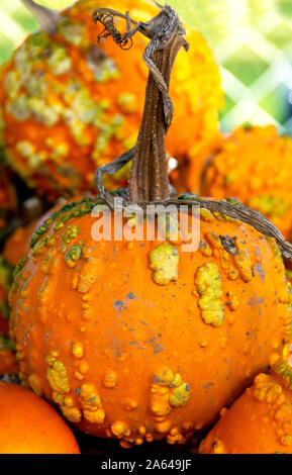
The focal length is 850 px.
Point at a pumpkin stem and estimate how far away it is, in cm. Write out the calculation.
Location: (155, 101)
Opposite edges: (144, 200), (155, 2)
Span in the image = √((155 − 144)² + (200 − 2)²) = 198 px
Actual span ≈ 12.5 cm
Distance from the camera = focal length × actual span / span in the image = 850 × 12.5 / 198 = 53.7 cm
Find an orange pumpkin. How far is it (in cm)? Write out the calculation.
Location: (146, 300)
Opposite edges: (127, 446), (173, 12)
Span in the image = √((173 − 127)² + (446 − 12)²) = 436 px
Actual span ≈ 27.4 cm
Distance from the camera = focal length × actual span / span in the image = 850 × 27.4 / 436 = 53.4 cm
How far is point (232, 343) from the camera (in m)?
0.54
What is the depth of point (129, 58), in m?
0.66
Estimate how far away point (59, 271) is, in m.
0.55
